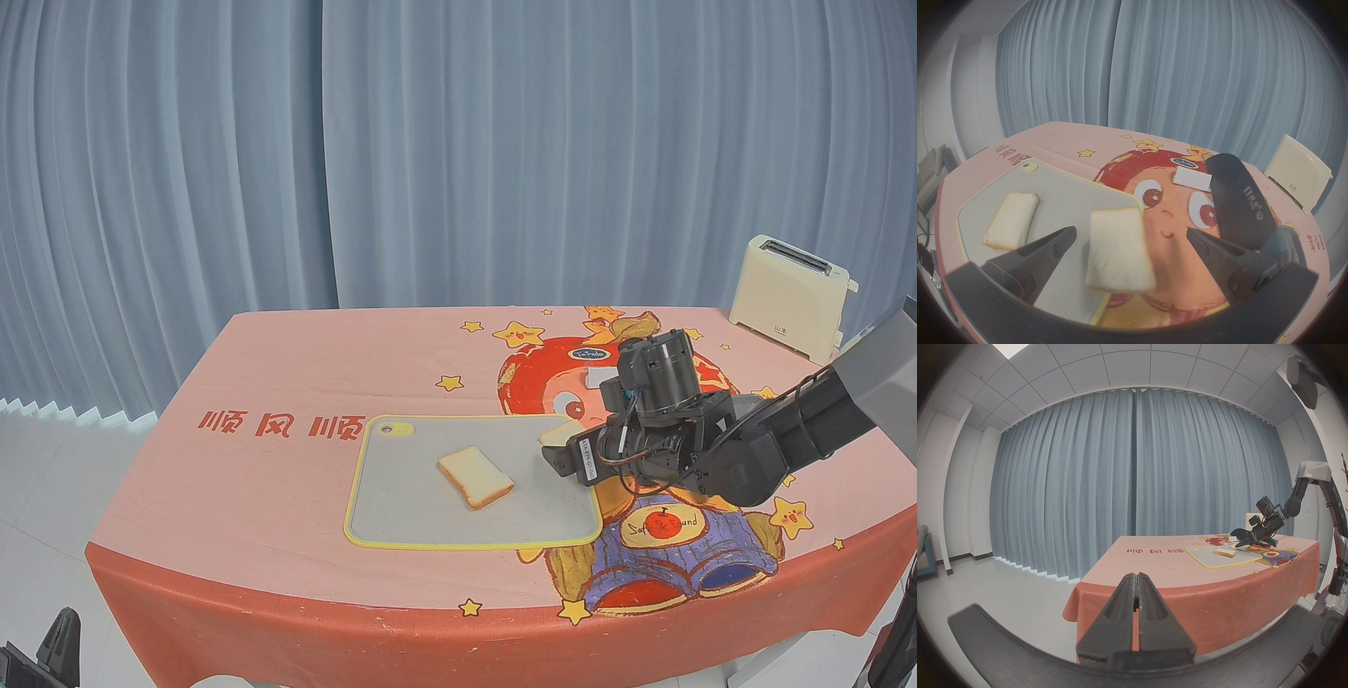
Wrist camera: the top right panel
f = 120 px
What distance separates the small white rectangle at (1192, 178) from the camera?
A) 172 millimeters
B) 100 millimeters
A
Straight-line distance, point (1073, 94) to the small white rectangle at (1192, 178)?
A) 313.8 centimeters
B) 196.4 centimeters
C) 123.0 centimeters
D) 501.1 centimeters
C
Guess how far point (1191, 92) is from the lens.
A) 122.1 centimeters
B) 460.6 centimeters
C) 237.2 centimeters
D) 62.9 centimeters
D
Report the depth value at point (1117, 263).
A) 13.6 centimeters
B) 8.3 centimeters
B
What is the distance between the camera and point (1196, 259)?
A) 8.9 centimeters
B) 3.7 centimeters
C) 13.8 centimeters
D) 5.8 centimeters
A
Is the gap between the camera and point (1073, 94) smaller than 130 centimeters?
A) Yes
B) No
A
